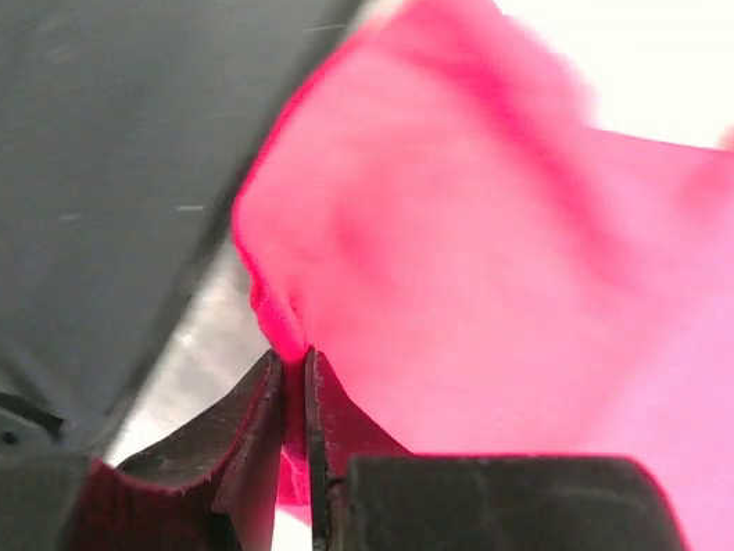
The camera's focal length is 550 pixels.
### Estimate how far the red cloth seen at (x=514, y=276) sits to the left or right of the gripper tips.
A: right by 2.7 inches B: left by 2.7 inches
A

